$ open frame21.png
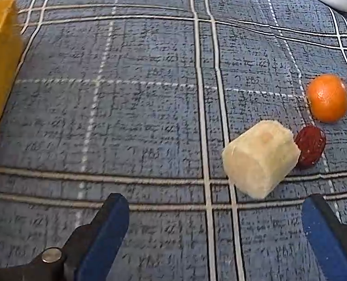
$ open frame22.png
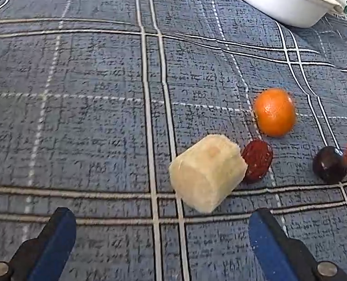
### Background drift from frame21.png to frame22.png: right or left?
left

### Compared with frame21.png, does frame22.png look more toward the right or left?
right

